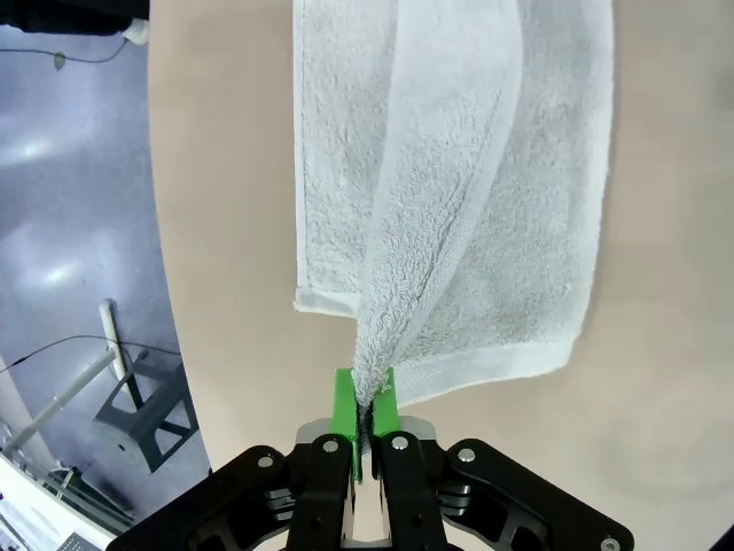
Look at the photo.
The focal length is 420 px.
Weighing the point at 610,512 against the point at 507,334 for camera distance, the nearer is the point at 507,334.
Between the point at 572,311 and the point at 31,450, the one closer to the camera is the point at 572,311.
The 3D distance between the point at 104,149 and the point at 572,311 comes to 160.0 cm.
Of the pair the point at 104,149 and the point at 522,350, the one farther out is the point at 104,149.
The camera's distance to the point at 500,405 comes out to 26.7 cm.
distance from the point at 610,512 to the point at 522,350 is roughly 21.8 cm
